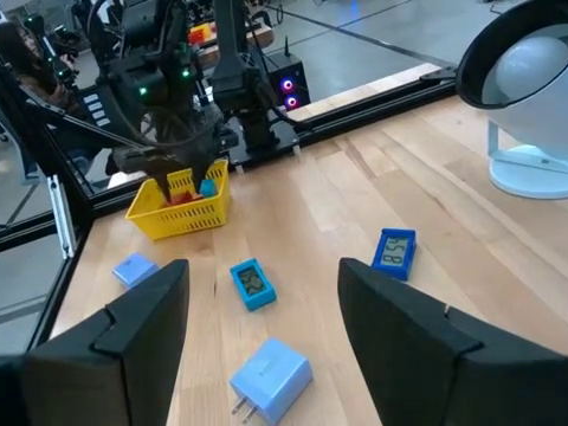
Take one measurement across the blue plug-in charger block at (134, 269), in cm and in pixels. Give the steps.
Physical size ≈ 4.5 cm
Edges: (120, 281), (148, 259)
Size in the image = √((148 - 120)² + (281 - 259)²) = 36 px
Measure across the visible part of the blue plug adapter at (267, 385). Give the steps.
Physical size ≈ 4.9 cm
Edges: (243, 366), (292, 404)
Size in the image = √((292 - 243)² + (404 - 366)²) = 62 px
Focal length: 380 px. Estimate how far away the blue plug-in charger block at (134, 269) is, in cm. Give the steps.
Distance = focal length × physical size / size in the image = 380 × 4.5 / 36 = 47.5 cm
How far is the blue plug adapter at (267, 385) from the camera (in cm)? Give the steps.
Distance = focal length × physical size / size in the image = 380 × 4.9 / 62 = 30.0 cm
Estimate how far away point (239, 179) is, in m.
0.68
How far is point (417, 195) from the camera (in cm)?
48.4
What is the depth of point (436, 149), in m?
0.55
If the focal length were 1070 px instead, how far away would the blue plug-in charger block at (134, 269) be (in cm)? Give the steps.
Distance = focal length × physical size / size in the image = 1070 × 4.5 / 36 = 133.8 cm
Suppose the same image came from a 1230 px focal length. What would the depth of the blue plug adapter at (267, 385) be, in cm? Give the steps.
Distance = focal length × physical size / size in the image = 1230 × 4.9 / 62 = 97.2 cm
